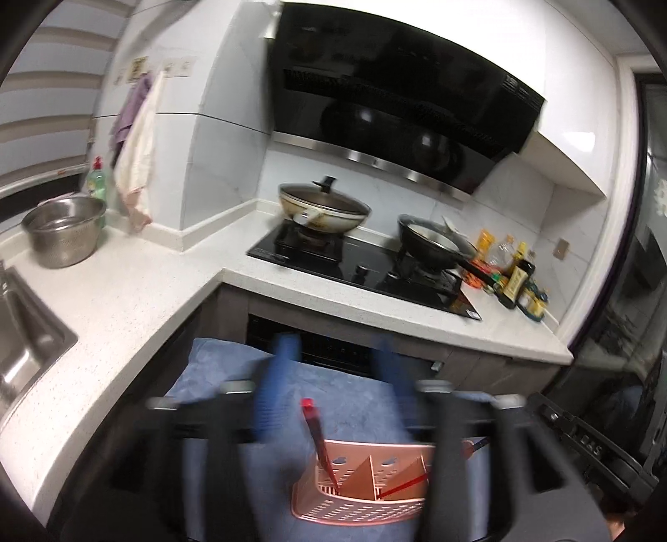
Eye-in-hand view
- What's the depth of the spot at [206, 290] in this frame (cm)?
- It's roughly 51.9 centimeters from the lens.
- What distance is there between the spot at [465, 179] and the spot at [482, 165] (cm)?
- It's about 10.2 centimeters.
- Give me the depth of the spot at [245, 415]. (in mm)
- 68 millimeters or so.
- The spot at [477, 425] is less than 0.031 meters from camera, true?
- no
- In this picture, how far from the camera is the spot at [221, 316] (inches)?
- Depth: 26.2 inches.
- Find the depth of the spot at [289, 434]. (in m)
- About 0.325 meters from the camera.
